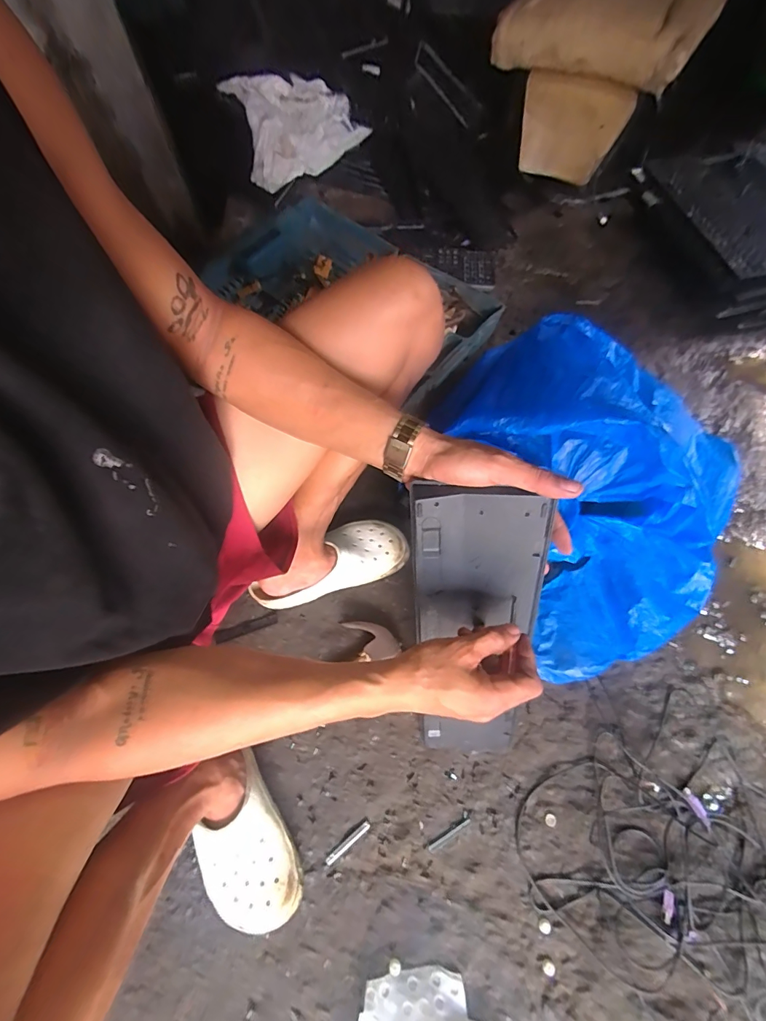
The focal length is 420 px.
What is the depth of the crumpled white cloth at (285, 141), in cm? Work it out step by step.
Edges: (251, 173), (371, 128)
Physical size ≈ 33.6 cm
Size in pixels = √((371 − 251)² + (173 − 128)²) = 128 px
Distance = focal length × physical size / size in pixels = 420 × 33.6 / 128 = 110.2 cm
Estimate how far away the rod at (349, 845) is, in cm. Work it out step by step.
Edges: (324, 865), (369, 821)
Physical size ≈ 8.5 cm
Size in pixels = √((369 − 324)² + (865 − 821)²) = 63 px
Distance = focal length × physical size / size in pixels = 420 × 8.5 / 63 = 56.7 cm
